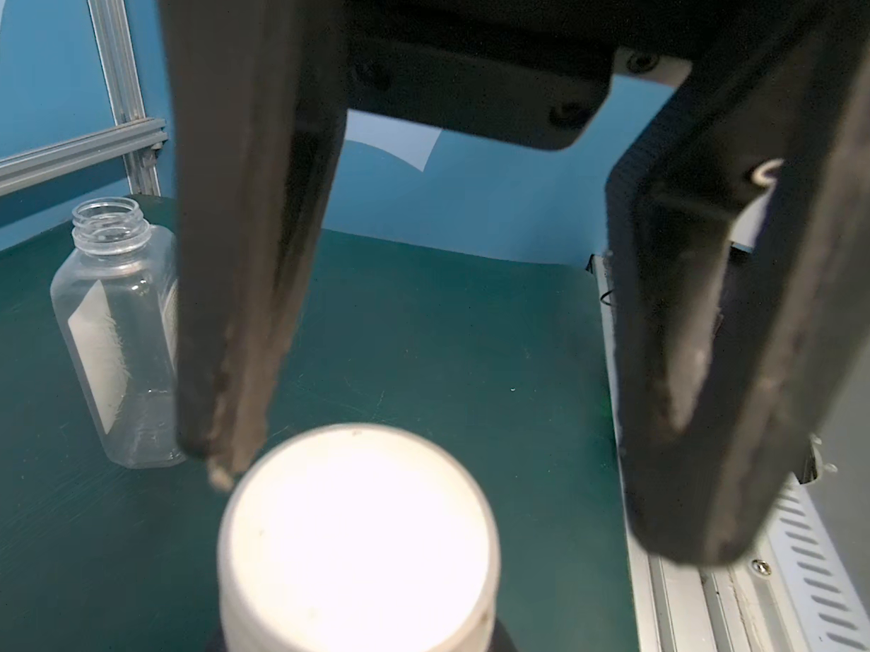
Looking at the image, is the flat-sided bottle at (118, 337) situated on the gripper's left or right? left
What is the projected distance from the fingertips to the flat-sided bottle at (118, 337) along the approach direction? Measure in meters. 0.174 m
